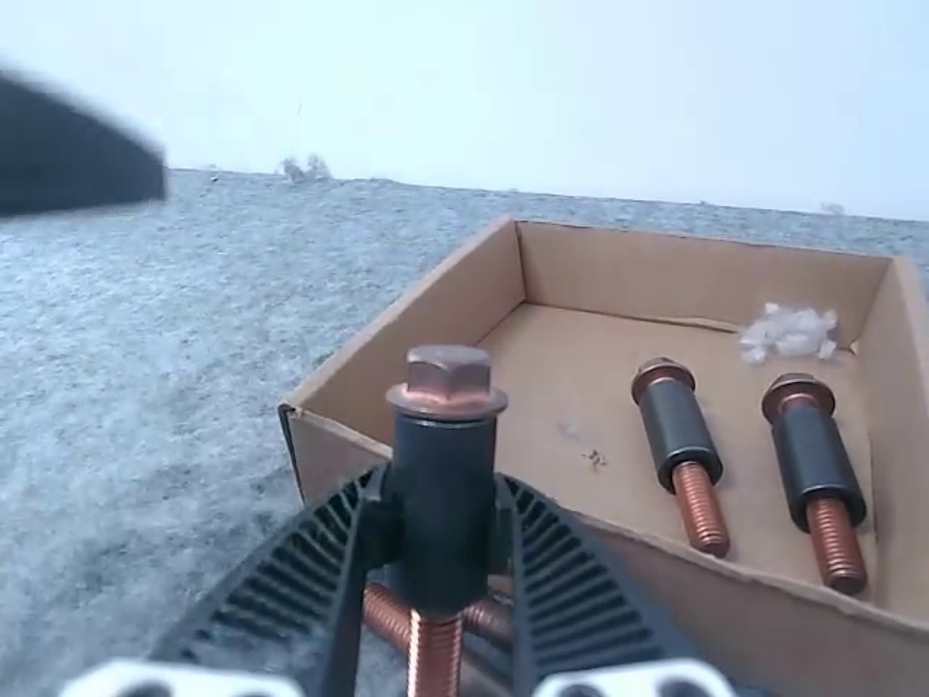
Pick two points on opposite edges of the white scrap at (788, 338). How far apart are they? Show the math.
True size ≈ 1.8 cm
Endpoints: (786, 307), (790, 356)
Size in the image = √((790 - 786)² + (356 - 307)²) = 49 px
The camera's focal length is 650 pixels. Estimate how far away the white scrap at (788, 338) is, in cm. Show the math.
Depth = focal length · true size / size in the image = 650 · 1.8 / 49 = 23.9 cm
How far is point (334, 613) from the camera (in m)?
0.083
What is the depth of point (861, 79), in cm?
34.4
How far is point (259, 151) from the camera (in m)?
0.538
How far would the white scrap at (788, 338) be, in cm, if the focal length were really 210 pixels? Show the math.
Depth = focal length · true size / size in the image = 210 · 1.8 / 49 = 7.7 cm
